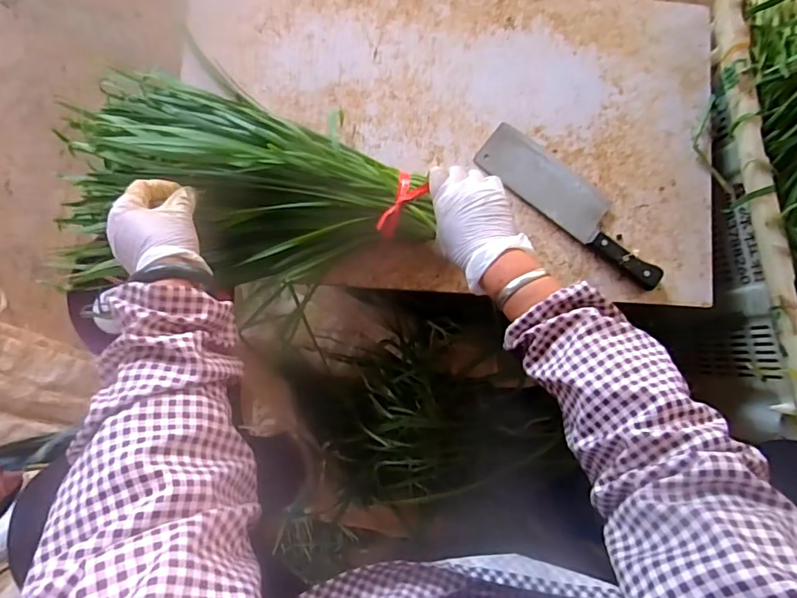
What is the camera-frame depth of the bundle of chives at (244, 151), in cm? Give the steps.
Opposite edges: (56, 221), (431, 213)
True size across the line of sight ≈ 40.7 cm
Size in pixels = √((431 − 56)² + (221 − 213)²) = 375 px
Focal length ≈ 500 px
Distance from the camera = focal length × true size ÷ size in pixels = 500 × 40.7 ÷ 375 = 54.3 cm
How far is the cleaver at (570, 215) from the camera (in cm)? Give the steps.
Opposite edges: (486, 140), (663, 273)
True size across the line of sight ≈ 26.9 cm
Size in pixels = √((663 − 486)² + (273 − 140)²) = 221 px
Distance from the camera = focal length × true size ÷ size in pixels = 500 × 26.9 ÷ 221 = 60.9 cm
